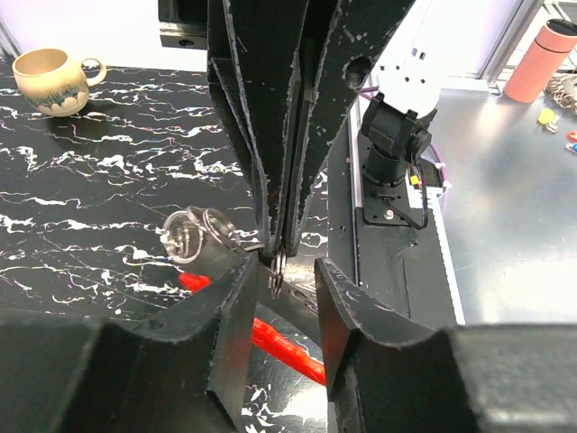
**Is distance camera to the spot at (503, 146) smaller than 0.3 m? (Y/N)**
N

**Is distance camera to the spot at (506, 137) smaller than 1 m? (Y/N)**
Y

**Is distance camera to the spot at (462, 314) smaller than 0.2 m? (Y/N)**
N

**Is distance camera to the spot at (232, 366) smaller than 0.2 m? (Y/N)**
Y

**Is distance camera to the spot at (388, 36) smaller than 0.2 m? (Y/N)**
Y

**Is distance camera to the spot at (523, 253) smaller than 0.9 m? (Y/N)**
Y

